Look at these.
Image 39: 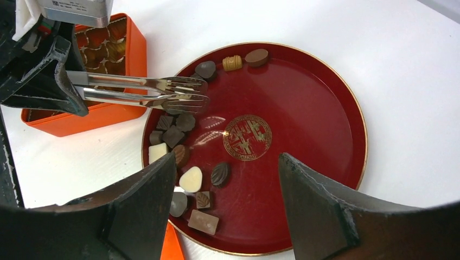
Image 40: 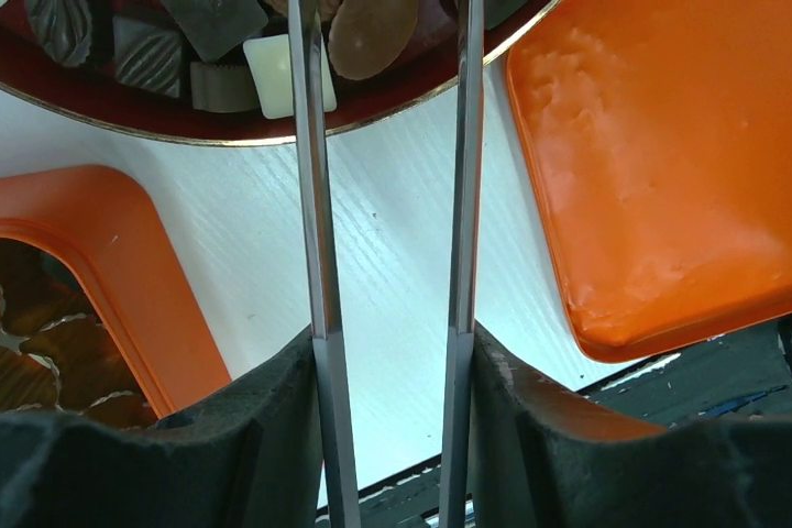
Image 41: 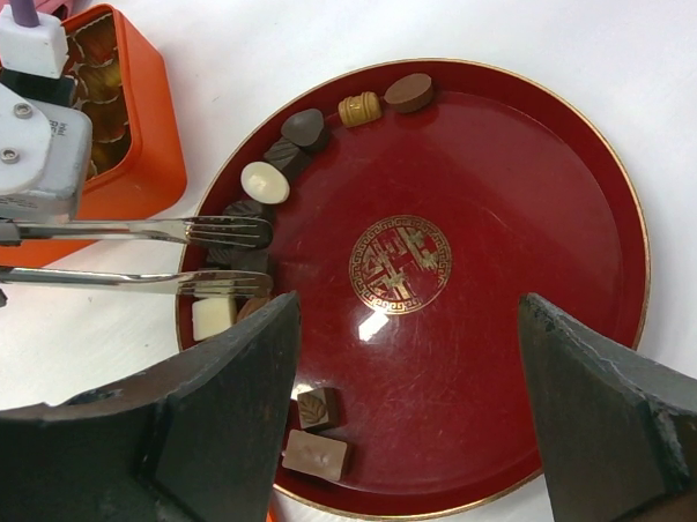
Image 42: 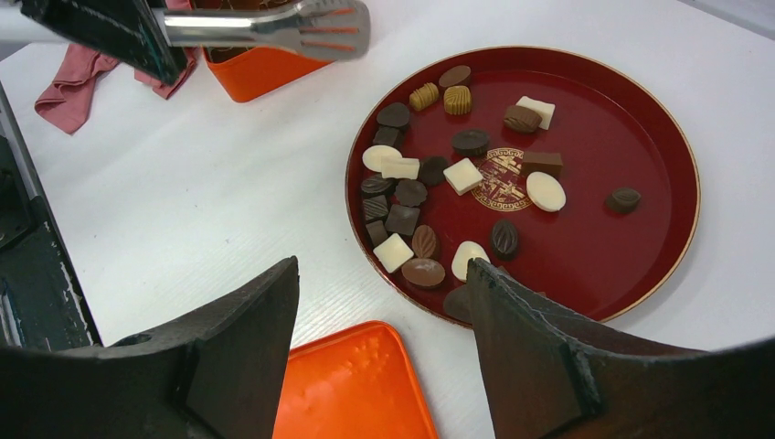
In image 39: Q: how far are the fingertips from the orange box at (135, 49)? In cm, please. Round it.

34

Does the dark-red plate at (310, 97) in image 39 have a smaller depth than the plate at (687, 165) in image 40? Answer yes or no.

No.

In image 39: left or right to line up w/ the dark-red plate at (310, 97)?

right

